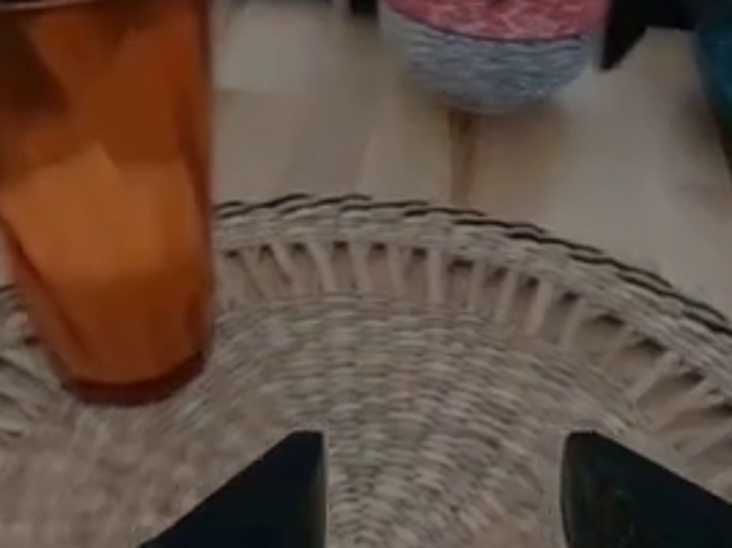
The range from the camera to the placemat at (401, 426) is 32.1 centimeters.
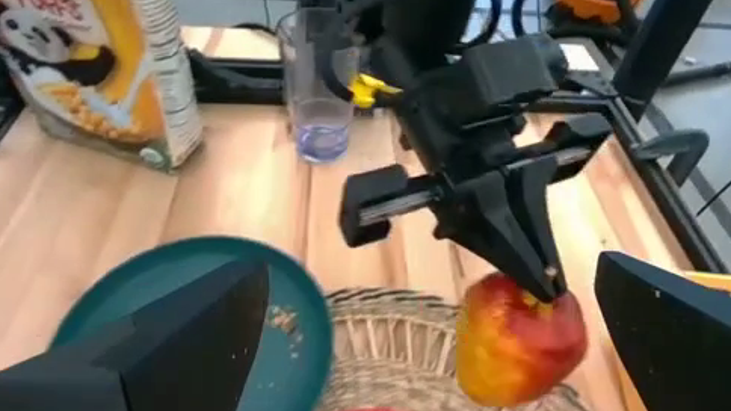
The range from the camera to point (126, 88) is 45.8 centimeters.
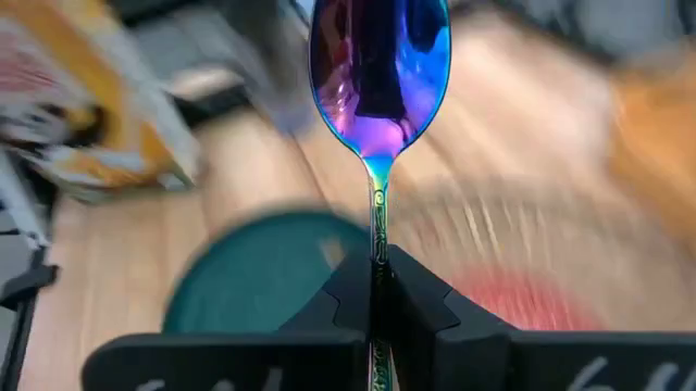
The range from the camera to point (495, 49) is 49.9 centimeters.
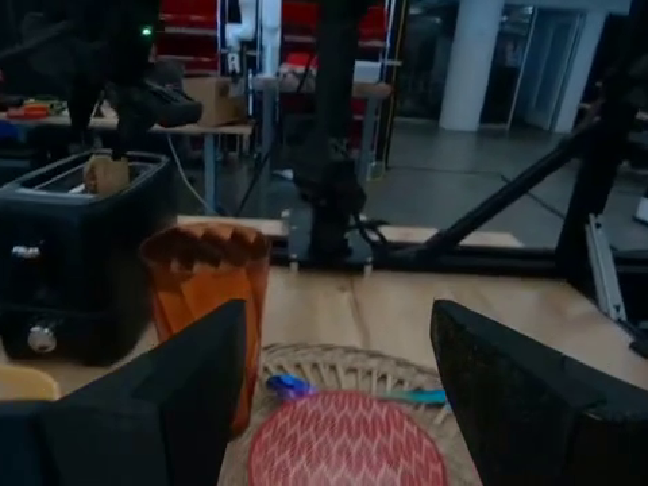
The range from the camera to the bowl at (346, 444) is 28.0 centimeters.
